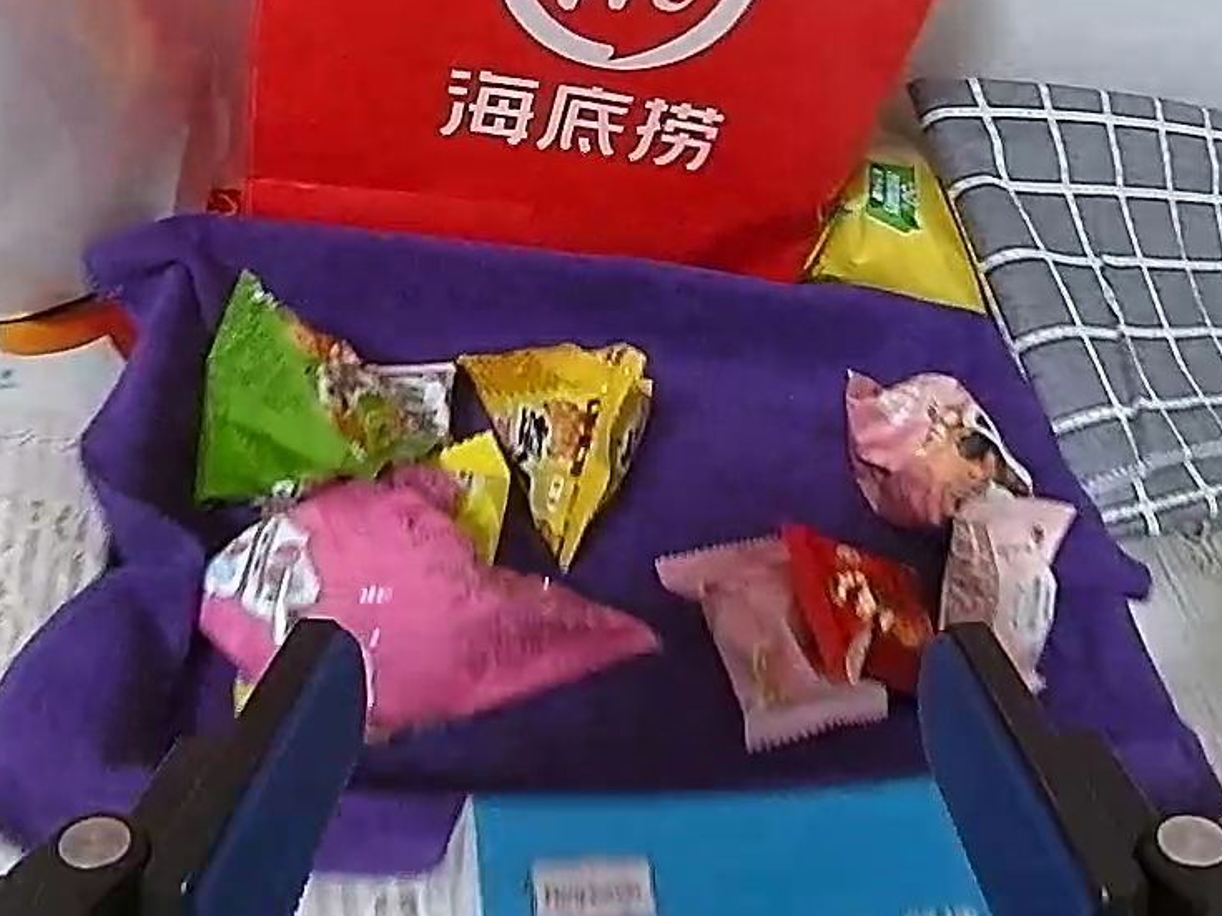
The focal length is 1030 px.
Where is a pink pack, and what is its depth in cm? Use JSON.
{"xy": [446, 619], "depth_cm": 22.8}
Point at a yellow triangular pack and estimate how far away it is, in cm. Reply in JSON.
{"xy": [571, 428], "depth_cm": 30.6}
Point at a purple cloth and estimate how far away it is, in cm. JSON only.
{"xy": [762, 336], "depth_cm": 39.9}
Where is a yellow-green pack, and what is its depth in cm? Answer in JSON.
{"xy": [886, 220], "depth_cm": 43.2}
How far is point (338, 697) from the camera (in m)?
0.107
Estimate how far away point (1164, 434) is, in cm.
40.7
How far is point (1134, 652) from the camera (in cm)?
31.8
